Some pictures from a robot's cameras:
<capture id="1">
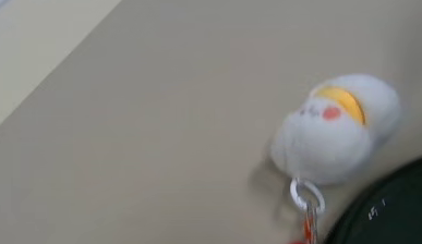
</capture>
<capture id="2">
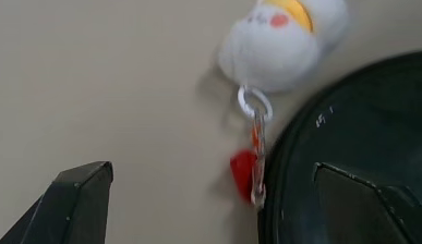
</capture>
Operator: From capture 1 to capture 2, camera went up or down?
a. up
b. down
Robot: b
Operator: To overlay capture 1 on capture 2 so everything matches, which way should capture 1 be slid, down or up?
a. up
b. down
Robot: a
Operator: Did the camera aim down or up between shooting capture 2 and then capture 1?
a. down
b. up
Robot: b
